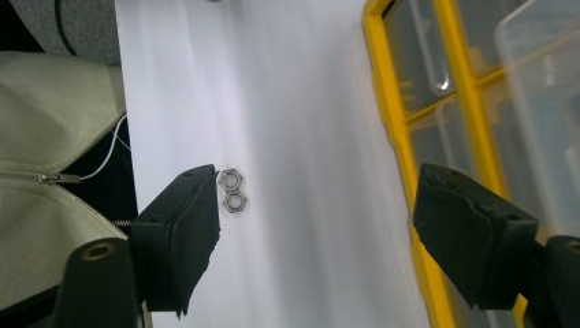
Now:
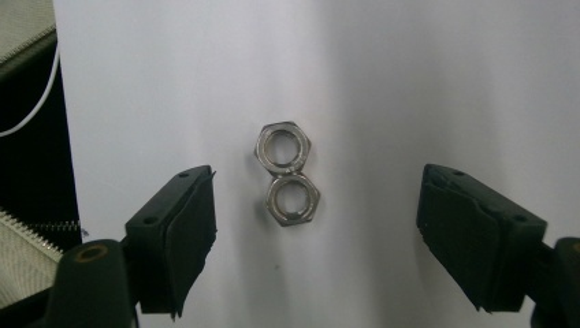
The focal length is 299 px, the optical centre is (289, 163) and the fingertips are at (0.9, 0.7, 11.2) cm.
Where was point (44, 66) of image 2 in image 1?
[107, 141]
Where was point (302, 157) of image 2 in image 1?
[239, 184]
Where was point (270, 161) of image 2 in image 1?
[225, 185]
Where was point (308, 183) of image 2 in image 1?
[241, 194]
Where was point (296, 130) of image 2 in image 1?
[236, 172]
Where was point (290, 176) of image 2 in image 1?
[234, 192]
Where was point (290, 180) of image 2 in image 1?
[233, 193]
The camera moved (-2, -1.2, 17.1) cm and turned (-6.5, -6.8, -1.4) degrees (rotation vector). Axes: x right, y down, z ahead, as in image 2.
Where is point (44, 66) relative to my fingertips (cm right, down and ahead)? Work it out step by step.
Match in image 1: (107, 141)
Lens distortion: small
With the camera's turn undone = (107, 141) rotated by (6.5, 6.8, 1.4) degrees = (151, 105)
Shift in x = 151 - 44 = 107 px
Pixels from centre = 151 - 289 = -138 px
Depth = (focal length · move right - pixels from centre · move ahead) / shift = (299 · (-2) - (-138) · 17.1) / 107 = (-598 - (-2359.8)) / 107 = 1761.8 / 107 = 16.5 cm
Right of the camera ≈ -13.7 cm
Down from the camera ≈ -5.4 cm
From the fingertips = (right, down, depth) - fingertips = (-13.7, -5.4, 16.5) - (0.9, 0.7, 11.2) = (-14.6, -6.1, 5.3) cm
Between the fingers? no
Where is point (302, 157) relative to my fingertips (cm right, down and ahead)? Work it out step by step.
Match in image 1: (239, 184)
Lens distortion: small
With the camera's turn undone = (239, 184) rotated by (6.5, 6.8, 1.4) degrees = (275, 149)
Shift in x = 275 - 302 = -27 px
Pixels from centre = 275 - 289 = -14 px
Depth = (focal length · move right - pixels from centre · move ahead) / shift = (299 · (-2) - (-14) · 17.1) / (-27) = (-598 - (-239.4)) / (-27) = -358.6 / (-27) = 13.3 cm
Right of the camera = (x - centre x) · depth / focal length = (302 - 289) · 13.3 / 299 = 0.6 cm
Down from the camera = (y - centre y) · depth / focal length = (157 - 163) · 13.3 / 299 = -0.3 cm
From the fingertips = (right, down, depth) - fingertips = (0.6, -0.3, 13.3) - (0.9, 0.7, 11.2) = (-0.3, -1.0, 2.1) cm
Between the fingers? no
